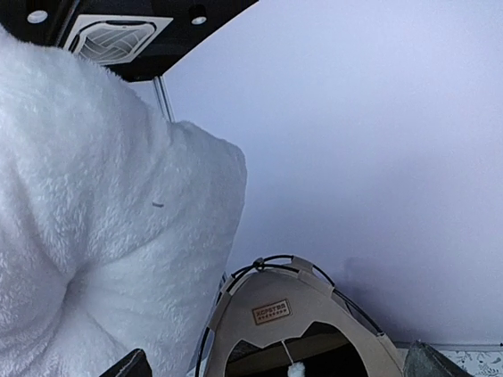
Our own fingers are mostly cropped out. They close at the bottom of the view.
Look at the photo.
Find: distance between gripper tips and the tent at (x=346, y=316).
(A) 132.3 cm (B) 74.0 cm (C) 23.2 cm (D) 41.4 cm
(D) 41.4 cm
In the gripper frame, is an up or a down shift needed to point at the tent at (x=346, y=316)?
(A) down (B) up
(A) down
